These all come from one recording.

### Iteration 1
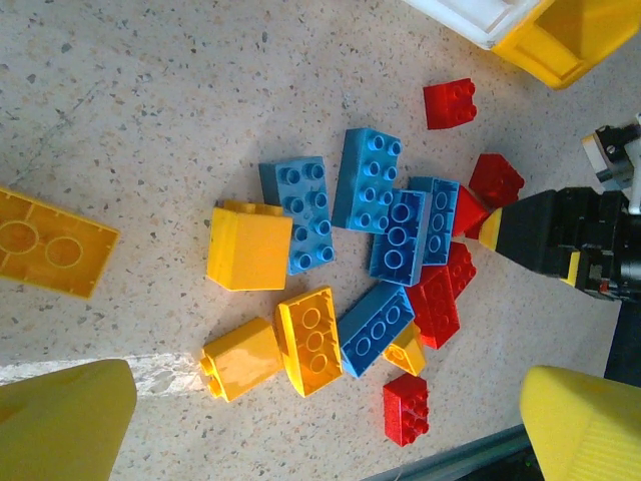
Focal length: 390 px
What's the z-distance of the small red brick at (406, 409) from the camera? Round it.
Somewhere near 31 centimetres.
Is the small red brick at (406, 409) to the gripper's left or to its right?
Looks like right.
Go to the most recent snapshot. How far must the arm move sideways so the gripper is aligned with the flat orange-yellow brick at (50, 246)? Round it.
That's 11 centimetres left.

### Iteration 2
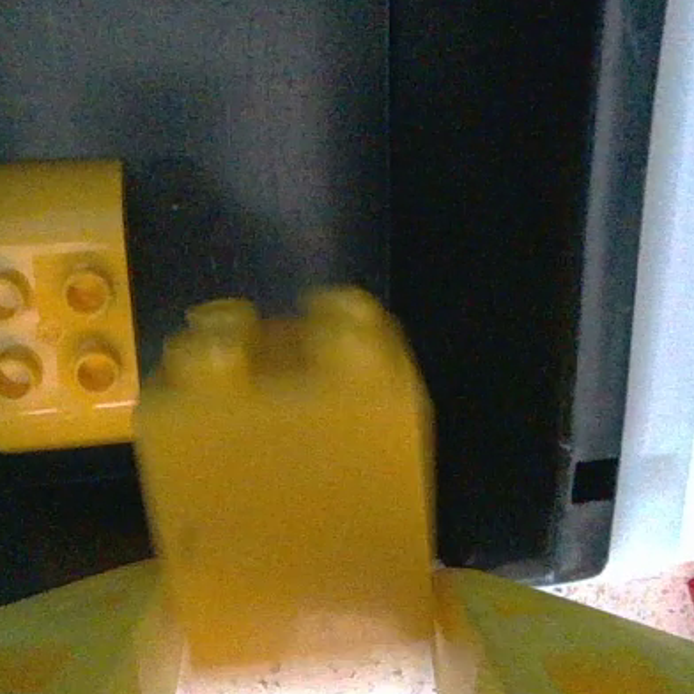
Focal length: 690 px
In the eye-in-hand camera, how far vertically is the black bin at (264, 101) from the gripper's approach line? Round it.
A correction of 5 centimetres up.

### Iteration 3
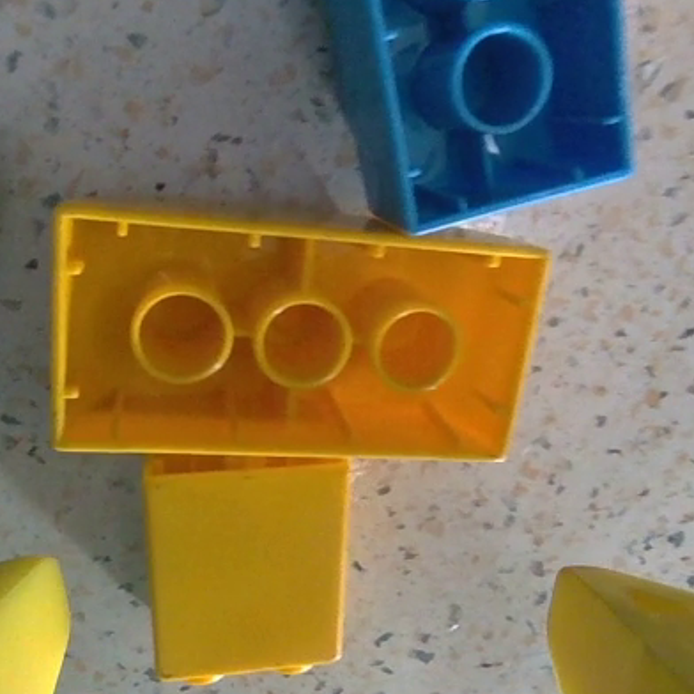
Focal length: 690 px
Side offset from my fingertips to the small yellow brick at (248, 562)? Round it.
Estimate: 1 centimetre left.
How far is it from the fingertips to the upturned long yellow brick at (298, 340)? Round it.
Close to 4 centimetres.
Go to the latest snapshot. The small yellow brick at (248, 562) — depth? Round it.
11 centimetres from the camera.
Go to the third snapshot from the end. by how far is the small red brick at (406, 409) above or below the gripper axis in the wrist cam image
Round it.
Nudge it 19 centimetres down.
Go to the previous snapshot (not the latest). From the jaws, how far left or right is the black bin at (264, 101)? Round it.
Roughly 1 centimetre left for the black bin at (264, 101).
